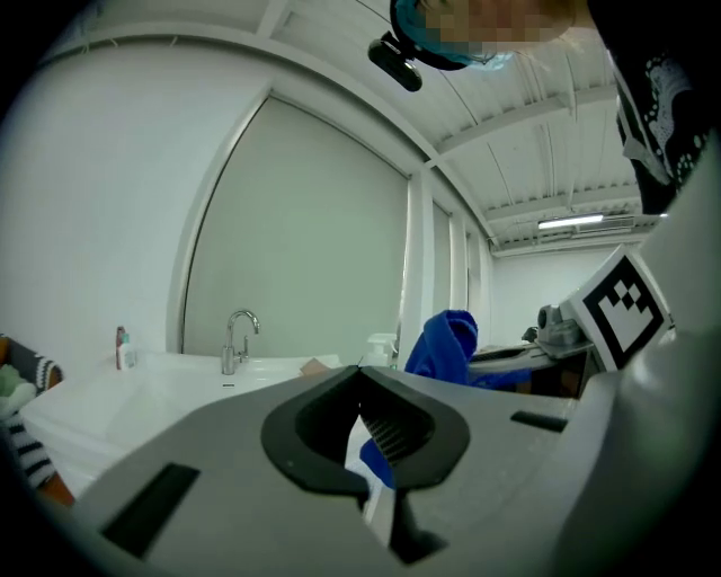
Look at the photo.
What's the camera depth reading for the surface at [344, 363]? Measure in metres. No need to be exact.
1.1
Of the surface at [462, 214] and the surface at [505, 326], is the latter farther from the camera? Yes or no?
Yes
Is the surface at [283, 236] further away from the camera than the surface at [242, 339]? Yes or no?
Yes
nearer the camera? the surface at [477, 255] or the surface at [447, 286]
surface at [447, 286]
